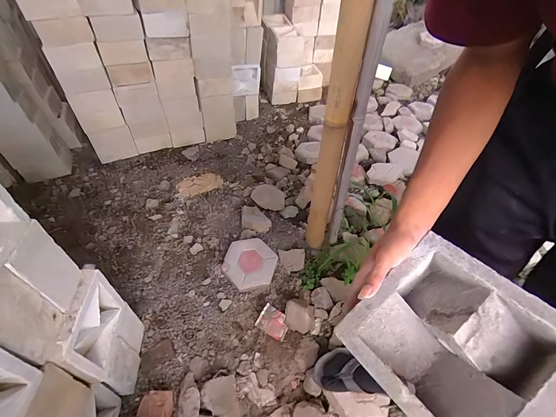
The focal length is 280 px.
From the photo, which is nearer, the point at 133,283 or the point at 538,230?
the point at 538,230

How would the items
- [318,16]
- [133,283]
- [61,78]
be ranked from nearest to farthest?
[133,283], [61,78], [318,16]

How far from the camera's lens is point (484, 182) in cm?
43.8

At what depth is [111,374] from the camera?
2.384ft

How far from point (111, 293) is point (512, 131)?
0.90 meters

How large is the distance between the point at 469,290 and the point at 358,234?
96.1 centimetres

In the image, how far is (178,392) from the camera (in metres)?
0.86

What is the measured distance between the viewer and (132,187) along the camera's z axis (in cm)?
144.8

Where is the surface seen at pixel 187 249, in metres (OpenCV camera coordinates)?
(-0.387, 0.176, 1.218)

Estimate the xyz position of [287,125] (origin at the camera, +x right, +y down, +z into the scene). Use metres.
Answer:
(0.074, -0.610, 2.093)

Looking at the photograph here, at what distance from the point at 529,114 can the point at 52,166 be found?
5.985 feet

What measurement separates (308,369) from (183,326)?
45.0 cm

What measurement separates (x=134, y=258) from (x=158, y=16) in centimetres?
105.4

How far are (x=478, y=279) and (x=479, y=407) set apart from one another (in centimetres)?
13.9

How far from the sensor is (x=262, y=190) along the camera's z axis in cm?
143.5

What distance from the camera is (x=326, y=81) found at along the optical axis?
2433 mm

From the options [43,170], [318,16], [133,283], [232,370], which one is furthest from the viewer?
[318,16]

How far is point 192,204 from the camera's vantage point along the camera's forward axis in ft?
4.61

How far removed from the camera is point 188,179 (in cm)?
151.1

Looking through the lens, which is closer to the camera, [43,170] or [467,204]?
[467,204]

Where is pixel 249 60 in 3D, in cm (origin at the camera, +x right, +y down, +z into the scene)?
(-18.8, -97.2, 186.7)

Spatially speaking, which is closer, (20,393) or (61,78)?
(20,393)

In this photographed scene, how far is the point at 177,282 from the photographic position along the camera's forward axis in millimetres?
1107
